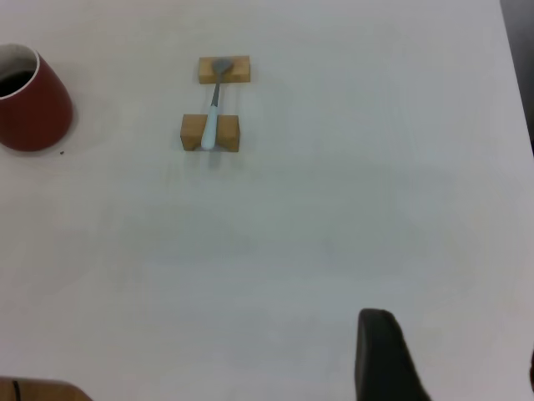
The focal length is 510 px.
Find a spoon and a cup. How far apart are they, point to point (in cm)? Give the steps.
Spoon: at (213, 117), depth ≈ 54.8 cm
Cup: at (36, 113), depth ≈ 54.2 cm
Offset in the image plane ≈ 18.6 cm
Depth offset = 54.8 - 54.2 = 0.6 cm
Straight-line distance = √(offset in the image plane² + depth offset²) = √(18.6² + 0.6²) = 18.6 cm
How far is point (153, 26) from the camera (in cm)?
67.7
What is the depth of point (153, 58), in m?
0.65
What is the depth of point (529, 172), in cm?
54.9
